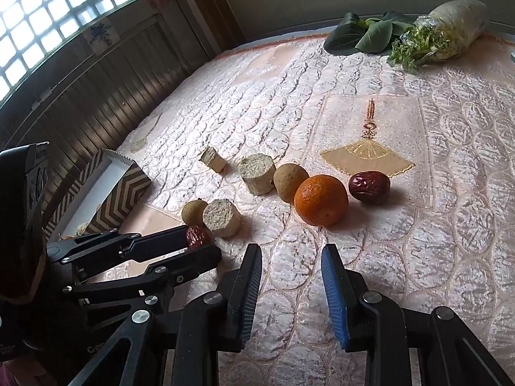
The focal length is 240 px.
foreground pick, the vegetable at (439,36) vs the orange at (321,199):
The orange
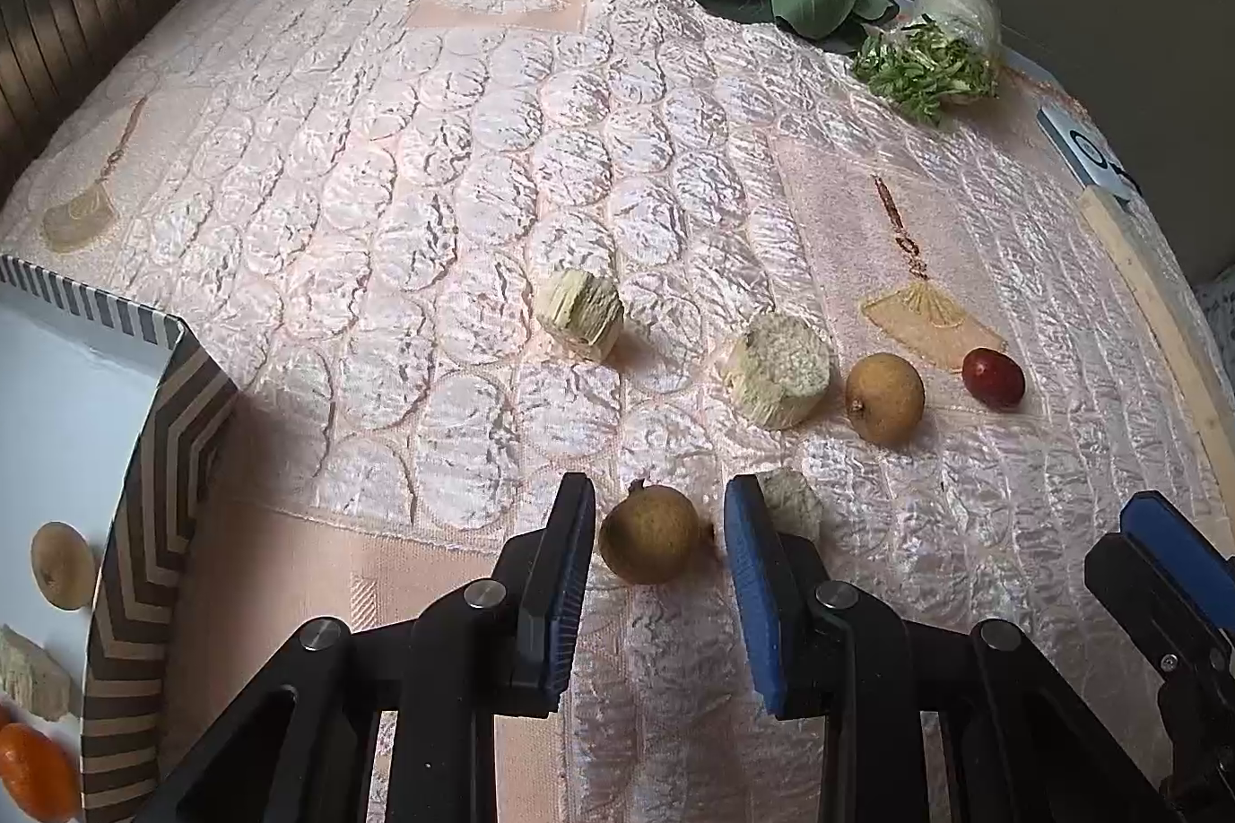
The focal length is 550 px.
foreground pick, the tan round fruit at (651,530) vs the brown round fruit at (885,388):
The tan round fruit
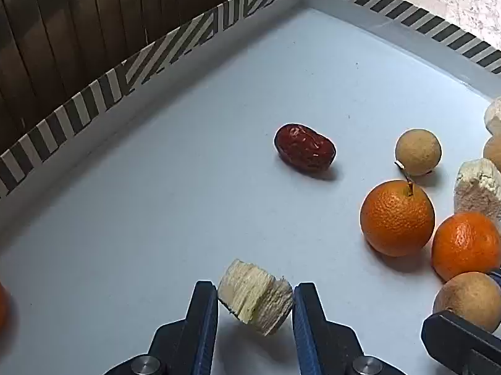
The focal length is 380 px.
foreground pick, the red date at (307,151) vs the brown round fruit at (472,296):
The brown round fruit
